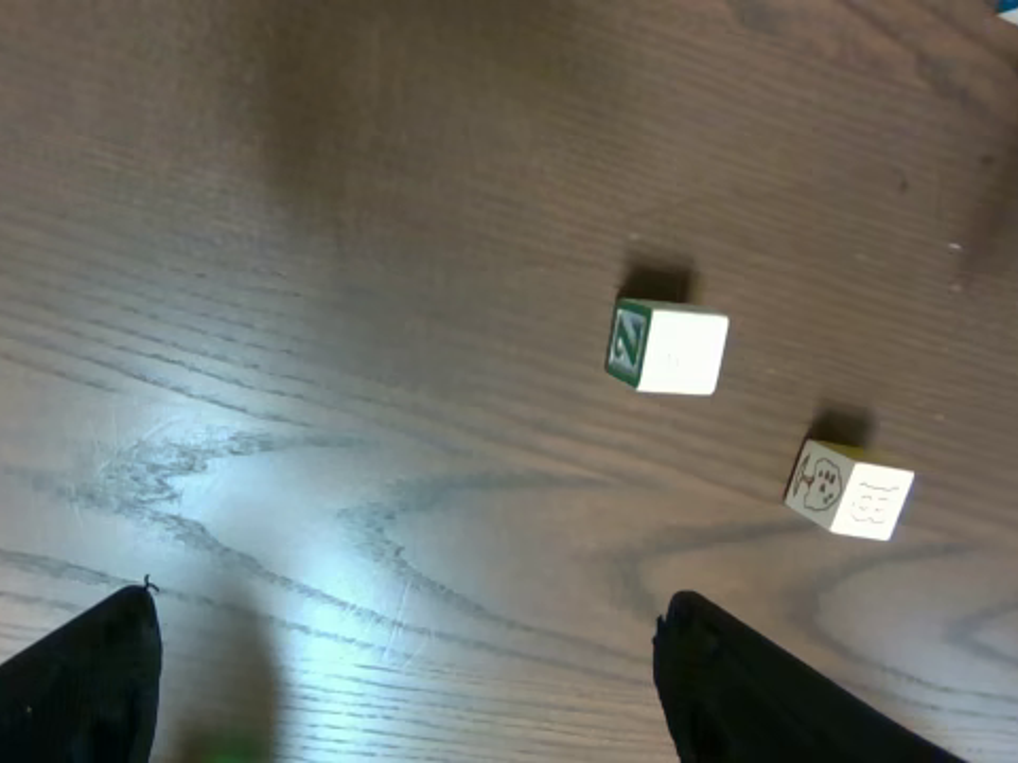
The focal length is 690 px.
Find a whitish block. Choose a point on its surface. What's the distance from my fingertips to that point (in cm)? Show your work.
Where the fingertips would meet: at (403, 626), depth ≈ 9.5 cm
Whitish block: at (845, 490), depth ≈ 26.8 cm
Forward = object depth - fingertip depth = 26.8 - 9.5 = 17.3 cm
Right of the fingertips ≈ 17.1 cm
Down from the fingertips ≈ 0.8 cm
Straight-line distance = √(forward² + right² + down²) = √(17.3² + 17.1² + 0.8²) = 24.3 cm
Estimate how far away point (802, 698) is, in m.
0.065
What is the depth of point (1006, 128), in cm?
27.7
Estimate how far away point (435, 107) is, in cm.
24.0
